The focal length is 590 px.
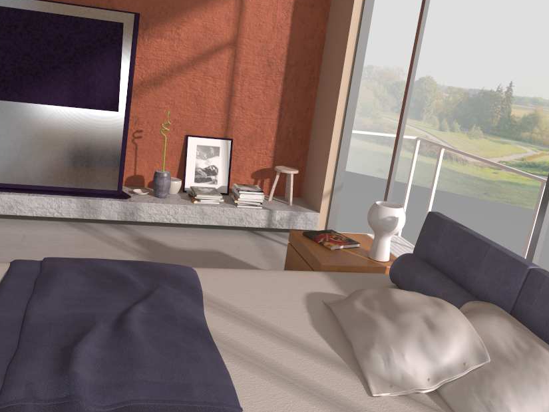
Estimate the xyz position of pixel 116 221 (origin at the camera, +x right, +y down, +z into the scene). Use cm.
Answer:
(-148, 14, 545)

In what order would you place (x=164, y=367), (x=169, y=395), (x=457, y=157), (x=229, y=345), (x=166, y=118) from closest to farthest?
(x=169, y=395)
(x=164, y=367)
(x=229, y=345)
(x=166, y=118)
(x=457, y=157)

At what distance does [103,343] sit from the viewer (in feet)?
6.83

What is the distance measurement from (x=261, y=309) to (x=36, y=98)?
3.22 metres

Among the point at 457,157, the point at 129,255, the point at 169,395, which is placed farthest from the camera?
the point at 457,157

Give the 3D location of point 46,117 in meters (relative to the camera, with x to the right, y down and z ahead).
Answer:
(-1.91, -0.74, 4.91)

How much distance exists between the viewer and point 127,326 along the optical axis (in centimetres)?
217

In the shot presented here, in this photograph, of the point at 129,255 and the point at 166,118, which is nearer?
the point at 129,255

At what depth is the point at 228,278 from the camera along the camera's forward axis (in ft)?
9.66

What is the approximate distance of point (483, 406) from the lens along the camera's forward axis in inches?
78.0

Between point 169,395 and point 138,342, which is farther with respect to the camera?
point 138,342

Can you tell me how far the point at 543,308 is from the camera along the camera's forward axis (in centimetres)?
237

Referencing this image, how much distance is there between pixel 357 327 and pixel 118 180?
334cm

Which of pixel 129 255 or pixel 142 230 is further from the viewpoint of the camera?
pixel 142 230

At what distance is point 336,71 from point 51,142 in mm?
2609

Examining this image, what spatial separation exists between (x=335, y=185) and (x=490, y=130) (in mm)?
16905

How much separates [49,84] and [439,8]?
18609 millimetres

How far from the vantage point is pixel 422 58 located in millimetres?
21343

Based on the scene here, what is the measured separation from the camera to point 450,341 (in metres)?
2.18

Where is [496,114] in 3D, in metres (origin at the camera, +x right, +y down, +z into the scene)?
(7.64, -3.13, 20.68)

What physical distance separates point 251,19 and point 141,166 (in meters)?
1.74

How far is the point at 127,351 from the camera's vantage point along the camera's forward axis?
203cm

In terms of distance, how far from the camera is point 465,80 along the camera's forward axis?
20.9 metres
